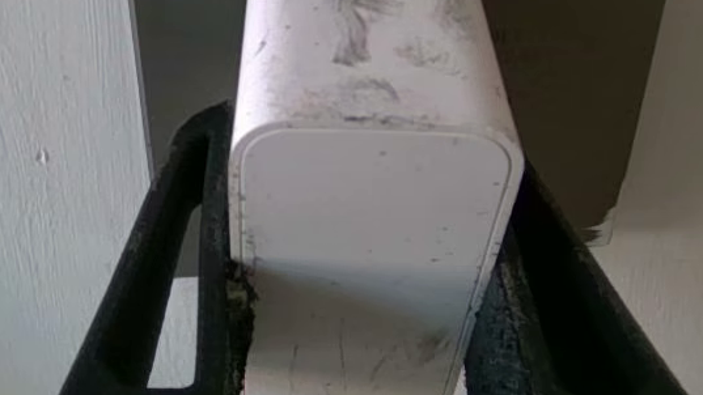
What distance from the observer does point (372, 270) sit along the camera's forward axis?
0.101 metres

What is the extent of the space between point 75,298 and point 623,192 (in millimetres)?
110

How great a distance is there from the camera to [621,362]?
8.5 centimetres

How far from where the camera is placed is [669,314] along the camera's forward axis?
193 mm

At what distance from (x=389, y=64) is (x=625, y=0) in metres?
0.064

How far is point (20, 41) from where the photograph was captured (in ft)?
0.452

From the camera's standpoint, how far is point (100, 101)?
145 mm

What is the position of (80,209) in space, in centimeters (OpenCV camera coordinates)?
(-5.1, 0.2, 15.7)

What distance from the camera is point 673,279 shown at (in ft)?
0.611

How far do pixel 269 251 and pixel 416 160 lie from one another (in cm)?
2.1

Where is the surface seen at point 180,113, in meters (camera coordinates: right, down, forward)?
(-0.029, -0.014, 0.139)

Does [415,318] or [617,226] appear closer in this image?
[415,318]

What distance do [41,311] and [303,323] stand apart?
8.4cm

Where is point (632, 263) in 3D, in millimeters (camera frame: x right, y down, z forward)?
(57, 14, 183)

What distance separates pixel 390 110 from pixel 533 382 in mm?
30

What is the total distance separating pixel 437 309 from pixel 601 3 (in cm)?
6.4

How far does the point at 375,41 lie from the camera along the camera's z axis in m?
0.097

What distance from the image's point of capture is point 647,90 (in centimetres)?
16.0

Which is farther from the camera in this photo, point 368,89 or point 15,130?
point 15,130

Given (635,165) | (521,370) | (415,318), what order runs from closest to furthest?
1. (521,370)
2. (415,318)
3. (635,165)

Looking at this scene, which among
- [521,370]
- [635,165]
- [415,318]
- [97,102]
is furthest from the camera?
[635,165]

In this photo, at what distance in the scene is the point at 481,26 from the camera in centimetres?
10.2

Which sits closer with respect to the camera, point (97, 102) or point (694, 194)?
point (97, 102)
